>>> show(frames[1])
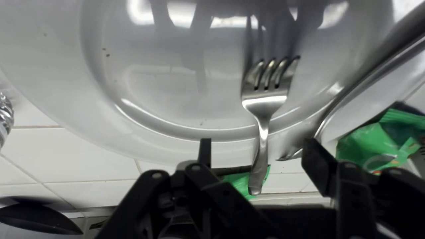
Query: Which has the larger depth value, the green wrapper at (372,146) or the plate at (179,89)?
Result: green wrapper
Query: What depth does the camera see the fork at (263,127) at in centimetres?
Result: 17.6
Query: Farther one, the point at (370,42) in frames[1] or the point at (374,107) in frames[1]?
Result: point at (374,107) in frames[1]
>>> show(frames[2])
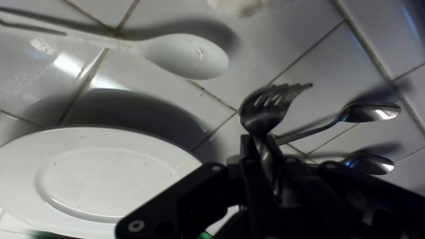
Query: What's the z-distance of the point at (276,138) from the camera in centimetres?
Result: 24.1
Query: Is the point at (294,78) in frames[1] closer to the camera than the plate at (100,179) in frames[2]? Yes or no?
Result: yes
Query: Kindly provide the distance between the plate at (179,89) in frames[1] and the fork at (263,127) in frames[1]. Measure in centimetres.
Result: 6.7
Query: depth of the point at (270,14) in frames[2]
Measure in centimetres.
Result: 15.4
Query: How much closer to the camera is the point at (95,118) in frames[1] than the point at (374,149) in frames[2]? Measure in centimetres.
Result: 12.0
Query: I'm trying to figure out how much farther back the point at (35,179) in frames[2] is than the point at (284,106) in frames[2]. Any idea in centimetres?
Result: 8.4
